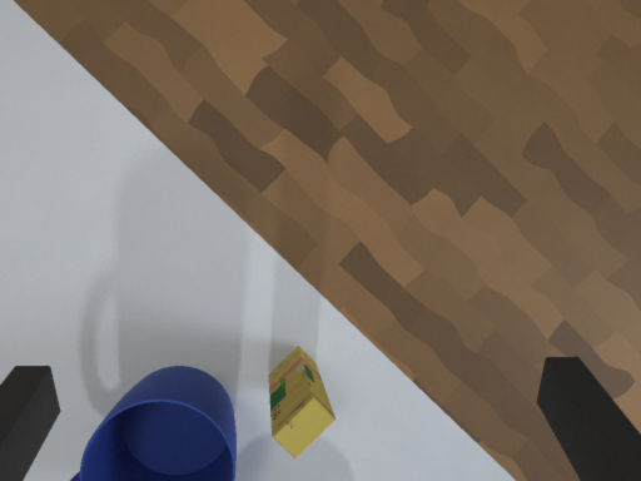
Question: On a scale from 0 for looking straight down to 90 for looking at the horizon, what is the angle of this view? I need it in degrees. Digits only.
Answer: 7

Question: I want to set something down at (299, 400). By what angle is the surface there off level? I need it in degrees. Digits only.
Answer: 89

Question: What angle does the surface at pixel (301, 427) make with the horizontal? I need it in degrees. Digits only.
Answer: 0

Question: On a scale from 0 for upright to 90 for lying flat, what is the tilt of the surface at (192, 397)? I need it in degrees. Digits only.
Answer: 0

